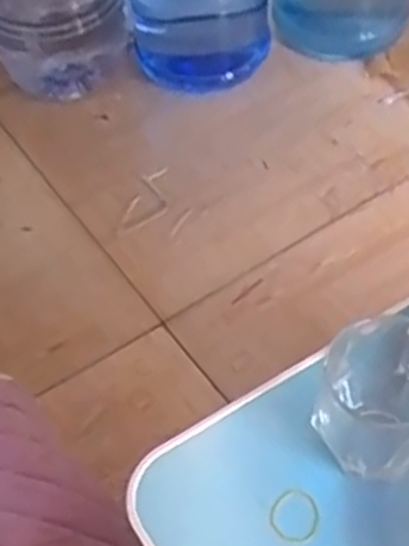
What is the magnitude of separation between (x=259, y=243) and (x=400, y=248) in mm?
211

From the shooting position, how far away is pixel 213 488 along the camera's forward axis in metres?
0.497

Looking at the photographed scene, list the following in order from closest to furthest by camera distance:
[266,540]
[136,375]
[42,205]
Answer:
[266,540] < [136,375] < [42,205]

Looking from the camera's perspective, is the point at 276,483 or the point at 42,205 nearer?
the point at 276,483

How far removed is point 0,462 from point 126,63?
103.4 centimetres

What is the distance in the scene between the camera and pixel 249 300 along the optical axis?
3.980ft

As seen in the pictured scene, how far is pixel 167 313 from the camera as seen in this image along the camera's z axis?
119.9 cm

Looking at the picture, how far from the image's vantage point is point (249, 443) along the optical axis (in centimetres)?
50.6

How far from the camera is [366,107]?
143.5 centimetres

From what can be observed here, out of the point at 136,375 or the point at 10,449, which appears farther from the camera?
the point at 136,375

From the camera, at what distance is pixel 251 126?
142.1 centimetres

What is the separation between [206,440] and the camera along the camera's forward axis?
0.514 m

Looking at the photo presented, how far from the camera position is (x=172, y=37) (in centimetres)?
148.8

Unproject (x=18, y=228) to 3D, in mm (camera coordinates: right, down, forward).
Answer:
(-285, -64, 1318)

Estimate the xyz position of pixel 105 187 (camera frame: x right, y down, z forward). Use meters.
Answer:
(-0.153, -0.129, 1.333)

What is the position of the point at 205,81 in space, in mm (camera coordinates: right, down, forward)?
(3, -318, 1465)

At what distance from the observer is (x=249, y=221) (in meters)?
1.294

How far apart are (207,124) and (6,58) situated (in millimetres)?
407

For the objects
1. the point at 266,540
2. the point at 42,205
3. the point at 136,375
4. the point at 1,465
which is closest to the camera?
the point at 266,540

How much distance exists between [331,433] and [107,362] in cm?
73.0

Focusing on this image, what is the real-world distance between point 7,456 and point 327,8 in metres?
1.170

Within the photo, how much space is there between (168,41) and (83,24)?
0.168 m
